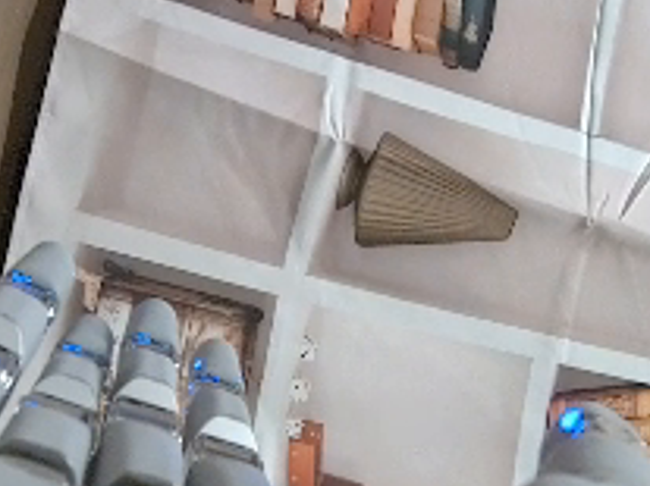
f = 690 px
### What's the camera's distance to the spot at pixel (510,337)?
527 mm

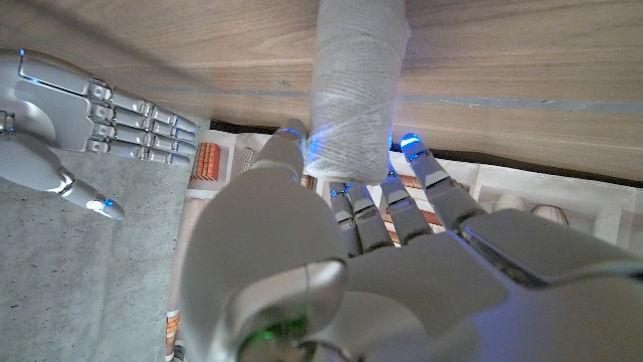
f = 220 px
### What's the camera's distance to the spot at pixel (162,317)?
897 mm

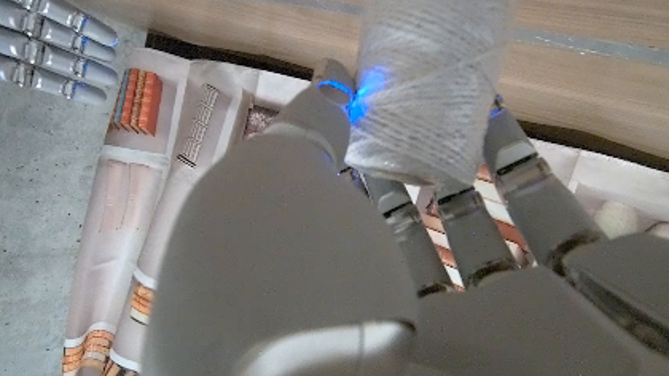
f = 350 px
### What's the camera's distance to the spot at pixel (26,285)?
793 mm

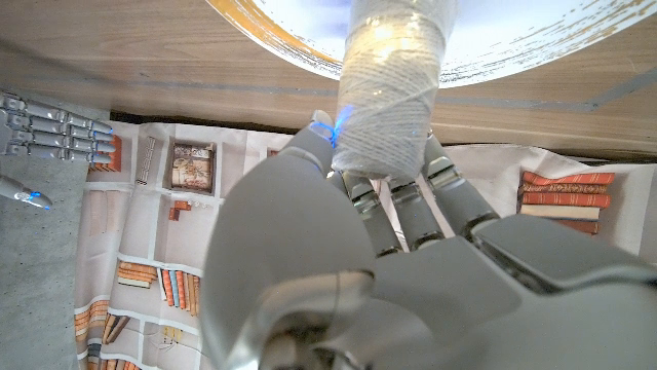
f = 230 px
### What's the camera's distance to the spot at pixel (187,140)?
647 mm

